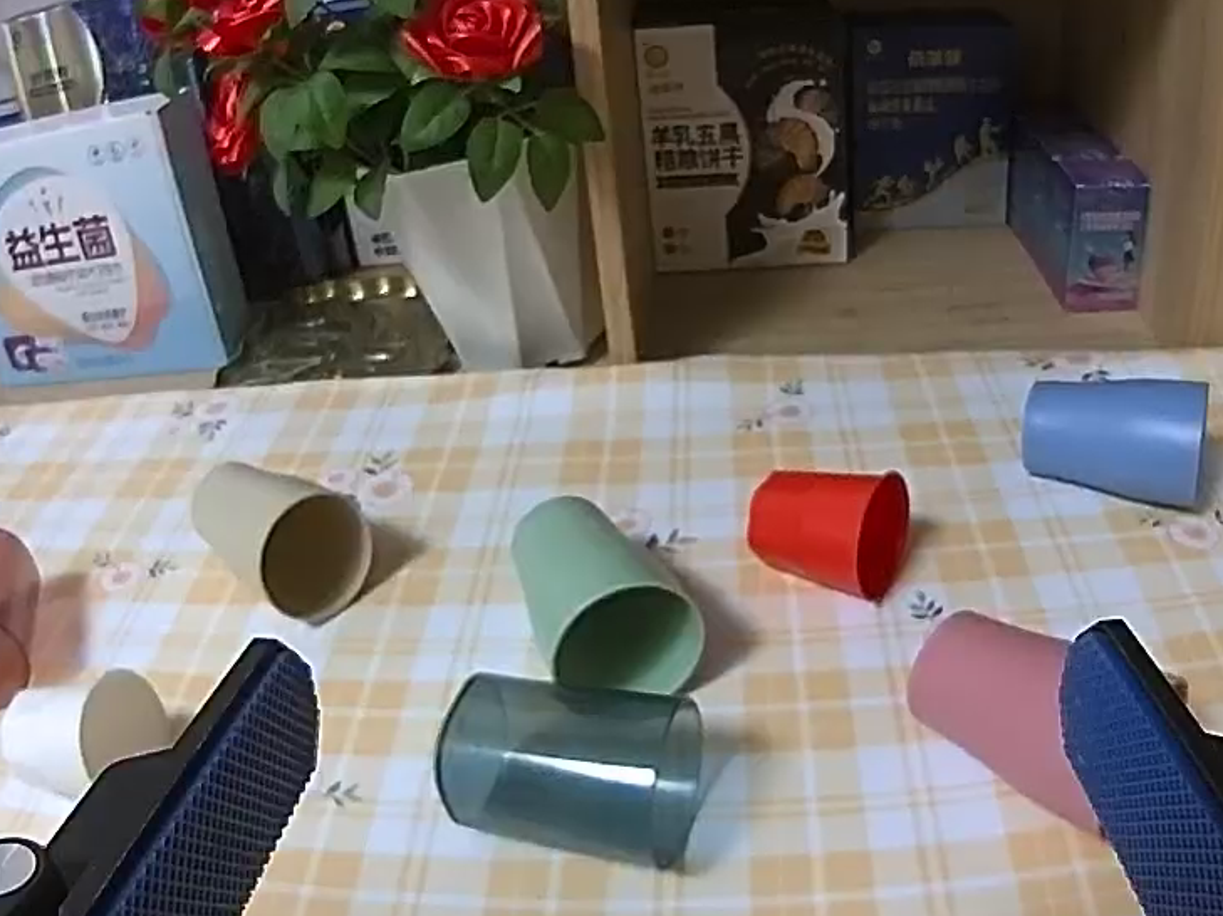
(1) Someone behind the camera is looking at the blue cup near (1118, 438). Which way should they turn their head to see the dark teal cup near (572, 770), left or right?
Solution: Left
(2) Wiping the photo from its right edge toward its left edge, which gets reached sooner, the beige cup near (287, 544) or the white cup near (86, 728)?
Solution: The beige cup
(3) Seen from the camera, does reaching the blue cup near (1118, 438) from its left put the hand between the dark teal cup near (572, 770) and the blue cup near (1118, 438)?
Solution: Yes
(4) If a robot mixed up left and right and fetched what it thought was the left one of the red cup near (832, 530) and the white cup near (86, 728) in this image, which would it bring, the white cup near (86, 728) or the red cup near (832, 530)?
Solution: The red cup
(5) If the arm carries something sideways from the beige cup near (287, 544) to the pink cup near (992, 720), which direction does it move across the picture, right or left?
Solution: Right
